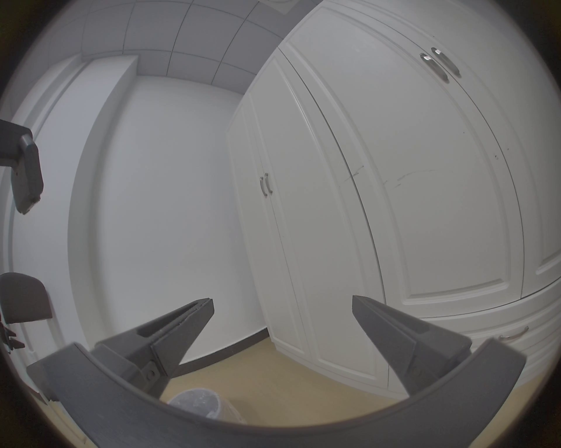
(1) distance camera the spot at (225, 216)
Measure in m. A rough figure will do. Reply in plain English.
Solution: Around 1.17 metres.
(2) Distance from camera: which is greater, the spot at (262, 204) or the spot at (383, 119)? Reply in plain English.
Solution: The spot at (262, 204) is farther.
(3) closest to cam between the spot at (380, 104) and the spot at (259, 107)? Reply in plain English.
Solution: It looks like the spot at (380, 104) is nearer.
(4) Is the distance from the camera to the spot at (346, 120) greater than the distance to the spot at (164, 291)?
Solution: No
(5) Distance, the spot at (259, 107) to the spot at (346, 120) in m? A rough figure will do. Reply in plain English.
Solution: Looks like 0.56 metres.
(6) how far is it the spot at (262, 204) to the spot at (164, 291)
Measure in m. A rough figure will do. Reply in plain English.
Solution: The distance is about 0.85 metres.
